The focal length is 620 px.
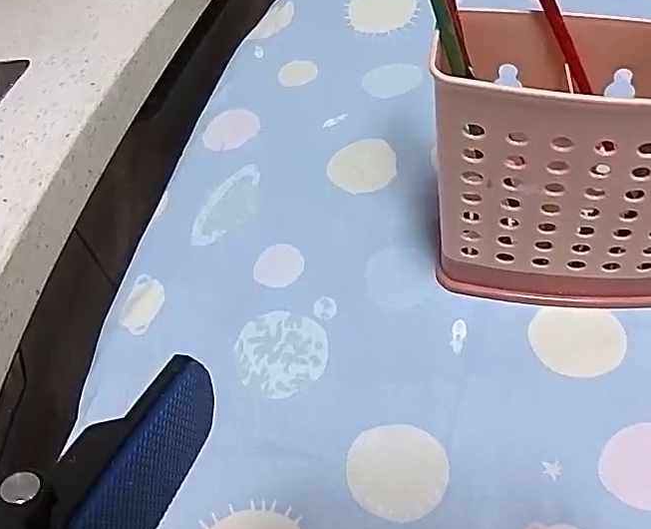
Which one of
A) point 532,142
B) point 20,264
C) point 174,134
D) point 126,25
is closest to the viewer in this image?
point 532,142

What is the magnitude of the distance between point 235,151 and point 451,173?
0.680 feet

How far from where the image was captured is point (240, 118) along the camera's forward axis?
1.506 feet

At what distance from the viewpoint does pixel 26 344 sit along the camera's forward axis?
35.3cm

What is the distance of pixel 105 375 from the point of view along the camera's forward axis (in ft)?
1.118

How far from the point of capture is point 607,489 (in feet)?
0.847

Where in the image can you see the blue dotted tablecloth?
(411, 455)

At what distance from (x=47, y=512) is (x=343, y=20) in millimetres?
504

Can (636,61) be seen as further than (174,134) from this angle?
No

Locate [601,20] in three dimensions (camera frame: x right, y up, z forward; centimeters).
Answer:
(12.6, 11.2, 24.7)

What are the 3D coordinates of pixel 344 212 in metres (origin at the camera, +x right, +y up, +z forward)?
(0.012, 0.033, 0.382)

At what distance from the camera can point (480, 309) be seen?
33.2cm

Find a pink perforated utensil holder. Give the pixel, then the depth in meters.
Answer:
(602, 185), 0.249 meters

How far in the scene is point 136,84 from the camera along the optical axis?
0.449m

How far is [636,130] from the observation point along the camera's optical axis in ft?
0.719

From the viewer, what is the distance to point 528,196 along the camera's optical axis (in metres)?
0.268

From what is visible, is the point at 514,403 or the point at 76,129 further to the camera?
the point at 76,129

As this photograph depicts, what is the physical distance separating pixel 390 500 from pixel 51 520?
0.227 meters

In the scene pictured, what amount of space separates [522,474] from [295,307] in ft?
0.501
